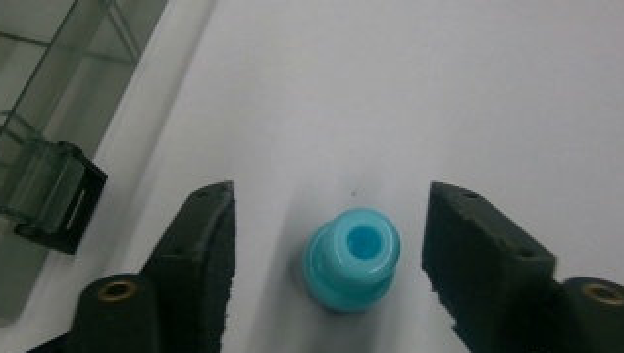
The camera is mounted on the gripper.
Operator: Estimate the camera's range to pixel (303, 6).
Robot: Its depth is about 17.0 cm.
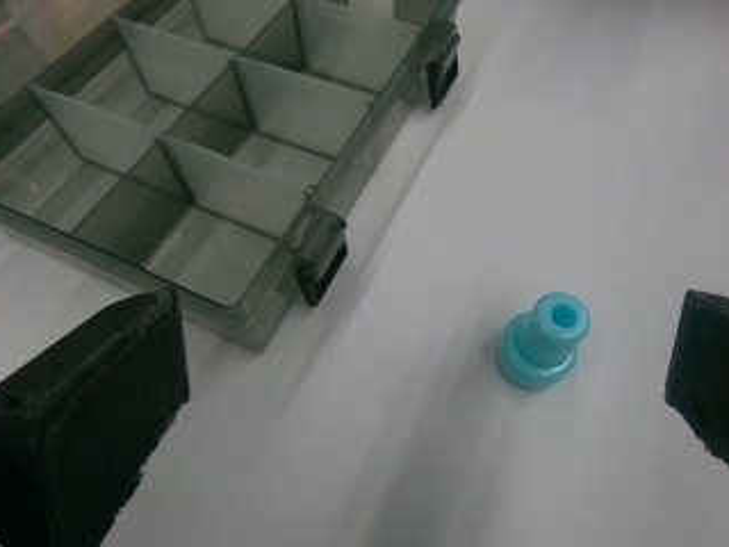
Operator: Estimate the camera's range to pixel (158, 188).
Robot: Its depth is about 19.0 cm.
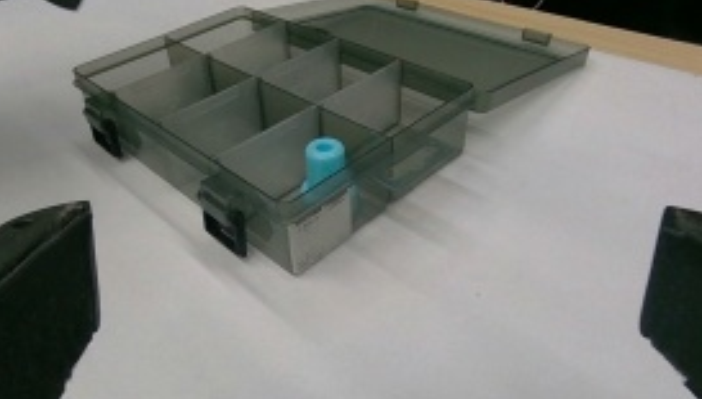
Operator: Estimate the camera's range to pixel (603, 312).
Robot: Its depth is about 22.4 cm.
